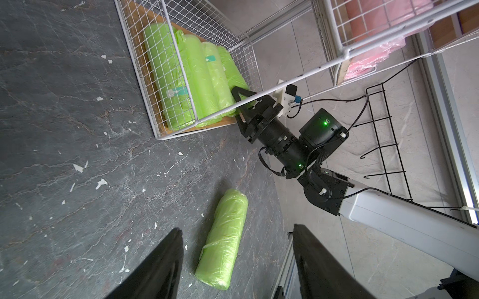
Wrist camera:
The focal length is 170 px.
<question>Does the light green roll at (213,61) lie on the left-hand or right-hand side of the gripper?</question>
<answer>Looks like left.</answer>
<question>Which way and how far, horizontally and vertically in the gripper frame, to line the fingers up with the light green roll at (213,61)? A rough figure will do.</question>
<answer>It's 5 cm to the left and 7 cm up.</answer>
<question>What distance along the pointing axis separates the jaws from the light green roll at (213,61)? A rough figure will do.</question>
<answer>Still 28 cm.</answer>
